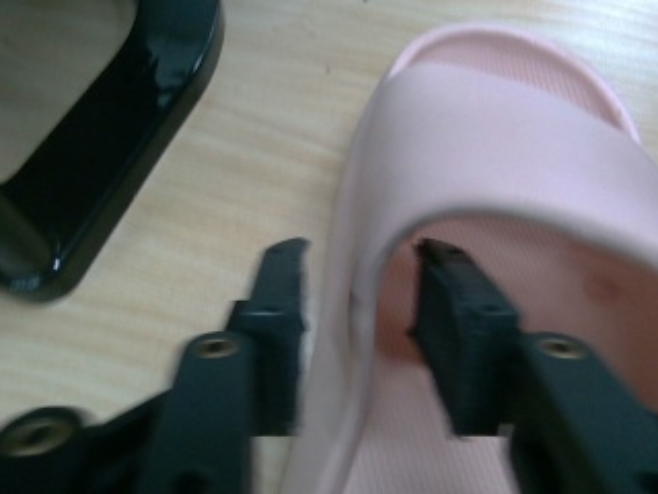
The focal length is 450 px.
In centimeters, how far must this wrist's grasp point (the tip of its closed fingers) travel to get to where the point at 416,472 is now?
5.4

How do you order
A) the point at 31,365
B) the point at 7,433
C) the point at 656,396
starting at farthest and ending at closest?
the point at 31,365 > the point at 656,396 > the point at 7,433

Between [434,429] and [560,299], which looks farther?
[560,299]

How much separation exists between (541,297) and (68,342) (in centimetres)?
15.7

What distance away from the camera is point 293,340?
76mm

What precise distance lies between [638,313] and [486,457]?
58 millimetres

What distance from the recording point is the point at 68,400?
0.136 meters

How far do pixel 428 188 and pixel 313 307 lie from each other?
6.9cm

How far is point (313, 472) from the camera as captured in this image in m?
0.095

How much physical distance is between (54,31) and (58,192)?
0.365 feet

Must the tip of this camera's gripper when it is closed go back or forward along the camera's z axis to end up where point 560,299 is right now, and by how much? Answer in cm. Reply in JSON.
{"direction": "forward", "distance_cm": 3.5}

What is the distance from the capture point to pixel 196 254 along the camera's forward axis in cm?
16.1

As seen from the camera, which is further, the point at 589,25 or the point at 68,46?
the point at 589,25

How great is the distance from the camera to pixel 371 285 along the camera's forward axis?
92 millimetres

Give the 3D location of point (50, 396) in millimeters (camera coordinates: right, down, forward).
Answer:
(-86, 46, 136)

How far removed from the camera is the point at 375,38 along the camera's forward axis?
0.226 m

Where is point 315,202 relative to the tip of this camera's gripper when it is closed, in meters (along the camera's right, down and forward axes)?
(-0.013, -0.024, 0.062)

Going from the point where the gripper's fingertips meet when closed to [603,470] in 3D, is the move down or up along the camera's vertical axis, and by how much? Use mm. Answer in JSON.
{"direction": "down", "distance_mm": 18}

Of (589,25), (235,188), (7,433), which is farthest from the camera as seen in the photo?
(589,25)

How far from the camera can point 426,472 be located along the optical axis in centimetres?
11.5

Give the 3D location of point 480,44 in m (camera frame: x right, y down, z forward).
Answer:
(0.064, -0.086, 0.190)

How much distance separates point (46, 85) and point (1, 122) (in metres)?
0.026

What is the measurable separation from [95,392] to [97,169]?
8.0 centimetres

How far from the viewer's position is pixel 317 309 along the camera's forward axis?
0.150 meters

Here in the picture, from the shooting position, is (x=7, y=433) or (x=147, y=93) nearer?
(x=7, y=433)

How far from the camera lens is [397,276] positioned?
0.536 ft

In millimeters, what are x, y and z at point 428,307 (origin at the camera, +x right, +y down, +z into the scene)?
(20, 12, 91)
